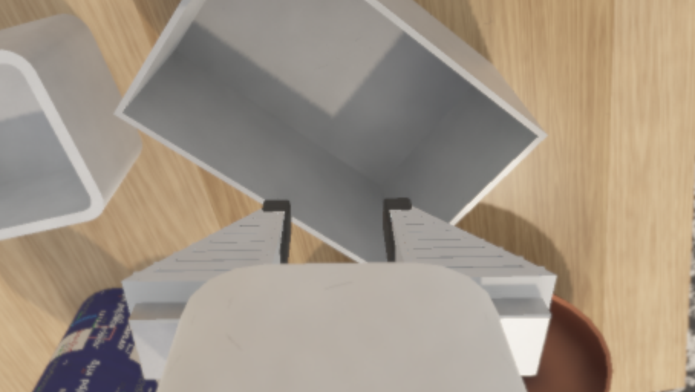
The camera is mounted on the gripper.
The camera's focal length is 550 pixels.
Assess if the bin located at (325, 86) is at a larger distance from the camera than the spot at pixel (616, 360). Return a boolean.
false
Need the farther of the can located at (89, 383) and the spot at pixel (605, 334) from the camera.
spot at pixel (605, 334)
In the actual world, the can located at (89, 383) is how far from the bin located at (325, 86), in cm? Just the number.
21.3
